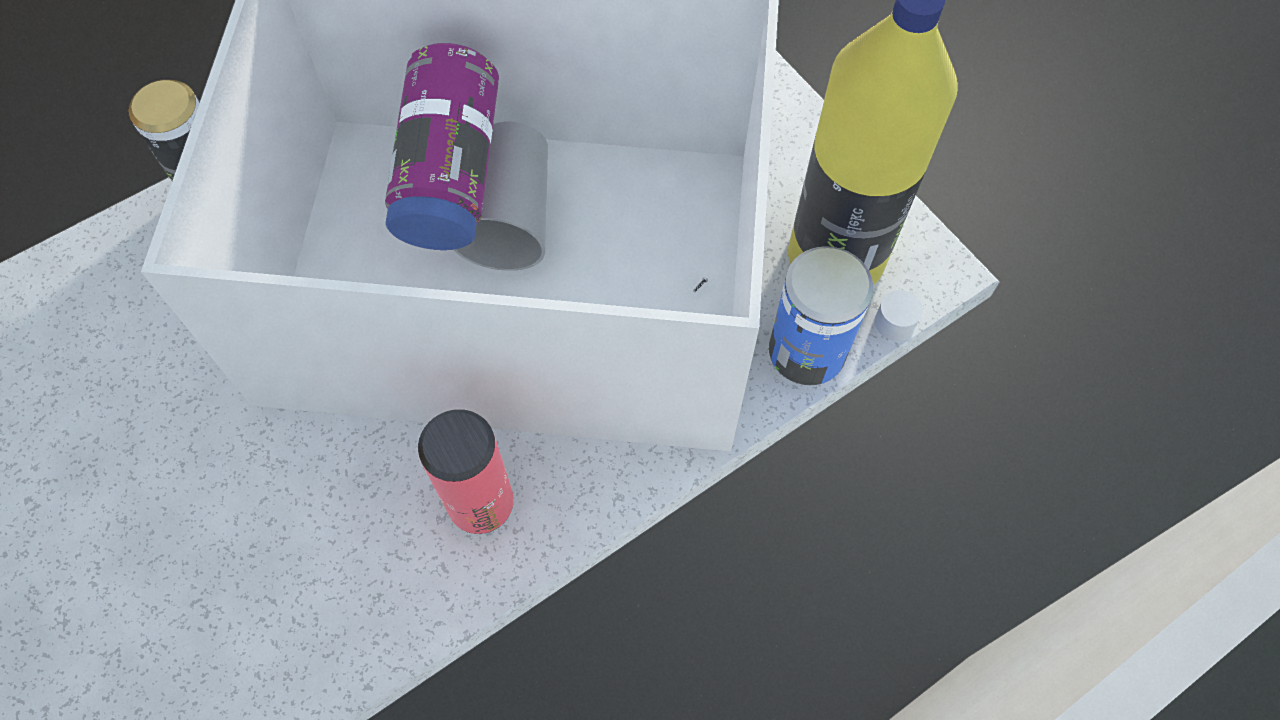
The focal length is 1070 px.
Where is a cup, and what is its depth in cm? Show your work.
Position in the image: (512, 201)
Edge pixels: (494, 268), (537, 131)
Apparent size = sqrt((537 - 494)^2 + (268 - 131)^2) = 144 px
Actual size ≈ 12.4 cm
Depth = focal length * actual size / apparent size = 1070 * 12.4 / 144 = 92.1 cm
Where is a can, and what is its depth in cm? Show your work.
Position in the image: (819, 314)
Edge pixels: (780, 299), (856, 331)
Apparent size = sqrt((856 - 780)^2 + (331 - 299)^2) = 82 px
Actual size ≈ 6.3 cm
Depth = focal length * actual size / apparent size = 1070 * 6.3 / 82 = 82.2 cm
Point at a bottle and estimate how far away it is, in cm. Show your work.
Position in the image: (876, 136)
Edge pixels: (819, 119), (934, 149)
Apparent size = sqrt((934 - 819)^2 + (149 - 119)^2) = 119 px
Actual size ≈ 8.4 cm
Depth = focal length * actual size / apparent size = 1070 * 8.4 / 119 = 75.5 cm
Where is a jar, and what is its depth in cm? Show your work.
Position in the image: (441, 147)
Edge pixels: (426, 248), (459, 45)
Apparent size = sqrt((459 - 426)^2 + (248 - 45)^2) = 206 px
Actual size ≈ 16.3 cm
Depth = focal length * actual size / apparent size = 1070 * 16.3 / 206 = 84.7 cm
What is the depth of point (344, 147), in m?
0.999
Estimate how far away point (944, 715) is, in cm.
80.5
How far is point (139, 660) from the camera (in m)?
0.799
